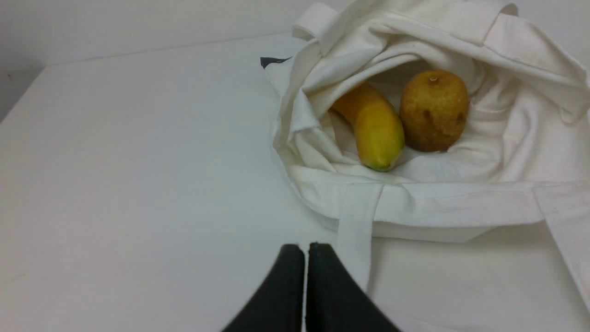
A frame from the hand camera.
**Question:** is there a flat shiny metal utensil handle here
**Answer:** no

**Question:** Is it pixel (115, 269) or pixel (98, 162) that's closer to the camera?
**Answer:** pixel (115, 269)

